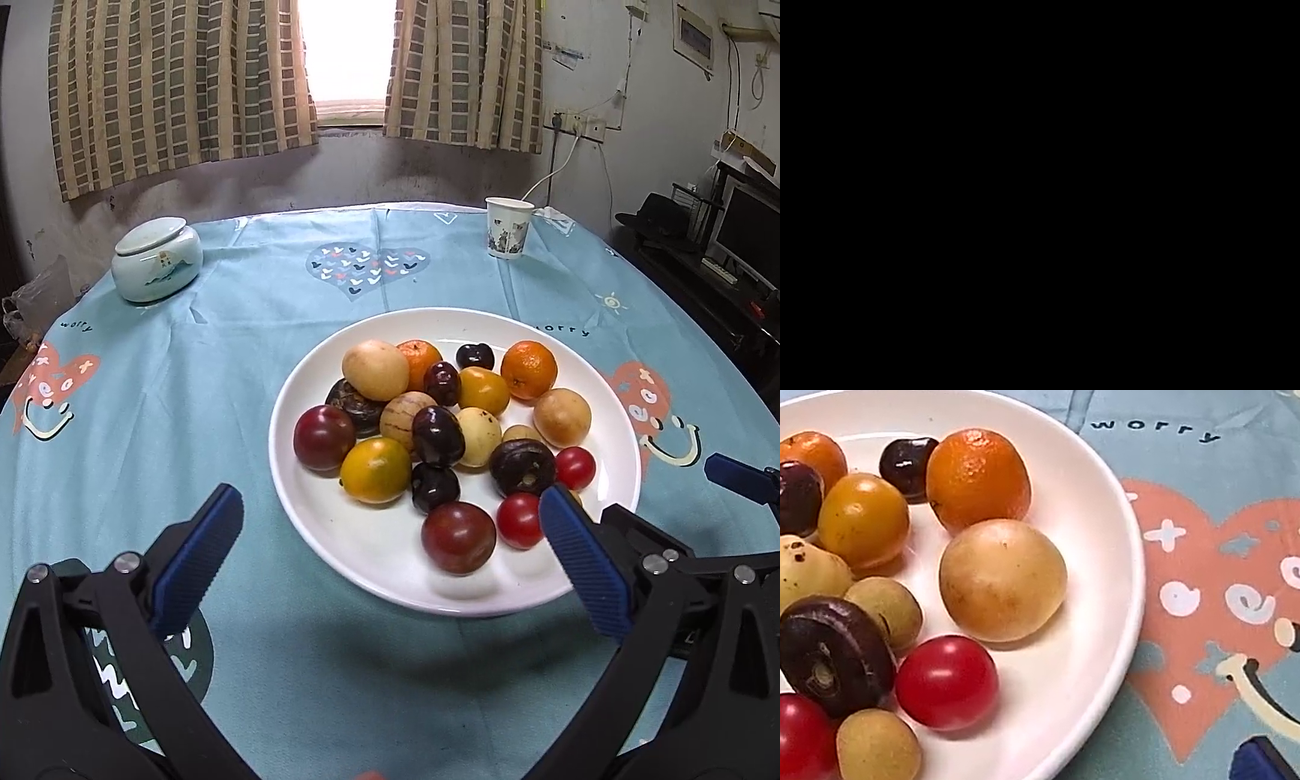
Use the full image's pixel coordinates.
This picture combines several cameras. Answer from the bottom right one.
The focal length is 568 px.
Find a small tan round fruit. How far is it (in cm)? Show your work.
Pixel: (878, 752)
Edge pixels: (837, 756), (923, 756)
Span in pixels = 923 − 837 = 86 px
True span ≈ 2.6 cm
Depth = focal length × true span / span in pixels = 568 × 2.6 / 86 = 17.2 cm
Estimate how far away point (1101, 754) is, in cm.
18.1
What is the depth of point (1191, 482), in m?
0.27
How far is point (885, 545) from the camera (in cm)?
21.9
